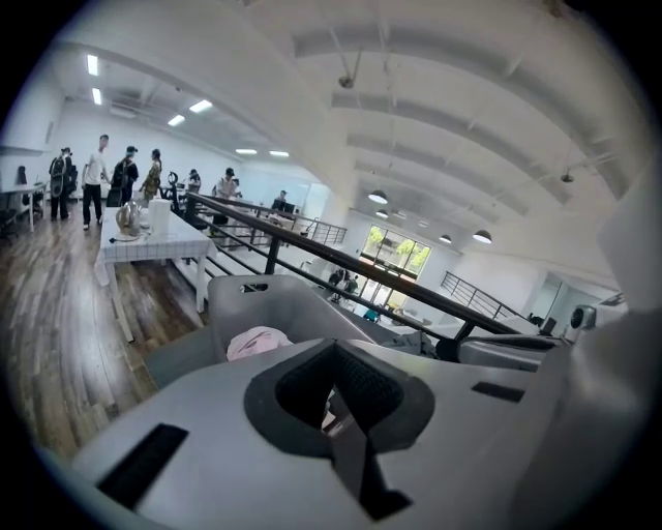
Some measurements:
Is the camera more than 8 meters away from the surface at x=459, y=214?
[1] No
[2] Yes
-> 1
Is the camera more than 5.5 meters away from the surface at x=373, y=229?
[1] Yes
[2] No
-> 1
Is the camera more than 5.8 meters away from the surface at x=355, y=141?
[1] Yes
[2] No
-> 2
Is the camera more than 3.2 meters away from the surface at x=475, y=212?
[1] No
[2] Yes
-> 2
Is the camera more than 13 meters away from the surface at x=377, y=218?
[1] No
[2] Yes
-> 1
